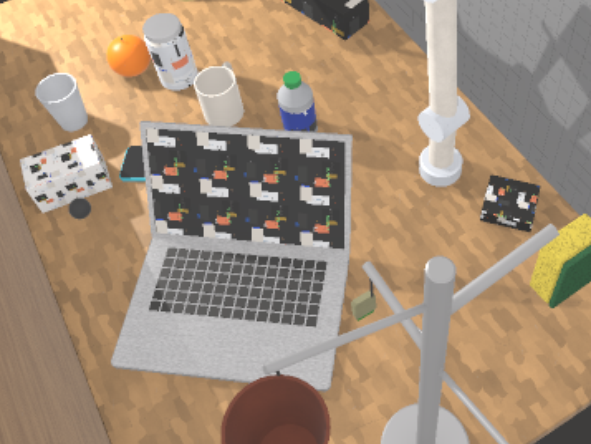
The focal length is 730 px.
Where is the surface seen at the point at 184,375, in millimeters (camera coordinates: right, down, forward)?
(-160, 222, 1112)

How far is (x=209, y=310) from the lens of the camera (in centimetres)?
115.3

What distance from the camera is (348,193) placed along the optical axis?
1124 millimetres

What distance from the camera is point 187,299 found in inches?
46.04

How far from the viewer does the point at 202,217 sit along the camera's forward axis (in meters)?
1.20

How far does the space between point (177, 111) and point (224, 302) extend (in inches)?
16.72

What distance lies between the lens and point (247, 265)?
3.892 feet

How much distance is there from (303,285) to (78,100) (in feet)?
1.82

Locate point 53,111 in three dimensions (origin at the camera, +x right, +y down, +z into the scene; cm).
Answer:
(-43.4, -20.1, 134.3)

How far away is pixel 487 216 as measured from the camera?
1.17 m

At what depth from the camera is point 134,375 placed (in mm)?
1127

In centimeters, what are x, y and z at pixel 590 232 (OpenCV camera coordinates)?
(27.5, 1.0, 67.0)

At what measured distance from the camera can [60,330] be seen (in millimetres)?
1136

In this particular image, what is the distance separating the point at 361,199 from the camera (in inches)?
48.89
